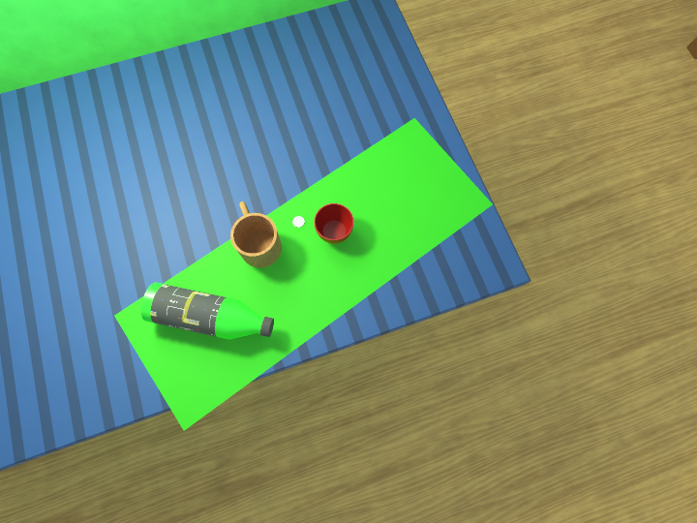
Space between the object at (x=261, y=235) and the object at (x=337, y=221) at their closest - 60 mm
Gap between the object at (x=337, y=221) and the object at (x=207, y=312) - 151 mm
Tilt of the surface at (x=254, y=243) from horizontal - 0 deg
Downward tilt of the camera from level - 73 deg
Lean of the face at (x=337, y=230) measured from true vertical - 90 deg
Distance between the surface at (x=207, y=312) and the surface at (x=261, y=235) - 167 mm
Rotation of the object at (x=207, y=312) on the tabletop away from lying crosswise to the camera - 12 deg
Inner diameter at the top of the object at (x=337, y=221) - 62 mm
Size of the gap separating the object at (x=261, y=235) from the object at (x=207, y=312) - 66 mm
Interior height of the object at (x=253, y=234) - 61 mm
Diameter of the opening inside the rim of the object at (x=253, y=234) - 64 mm
